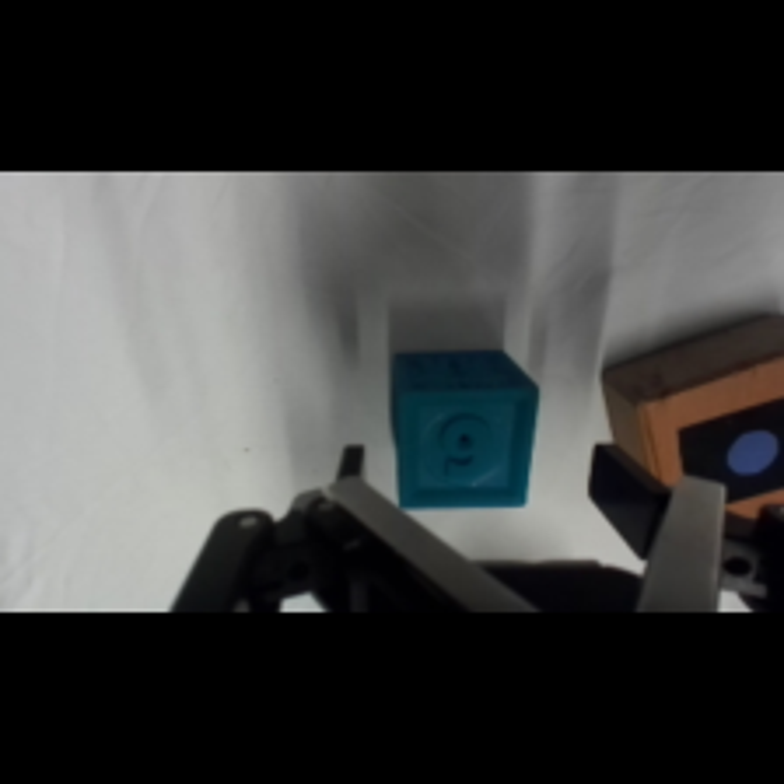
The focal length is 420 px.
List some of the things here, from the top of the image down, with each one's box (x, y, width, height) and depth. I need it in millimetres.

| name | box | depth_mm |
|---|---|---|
| orange wooden box | [602, 315, 182, 203] | 182 |
| teal cube block | [392, 350, 147, 161] | 172 |

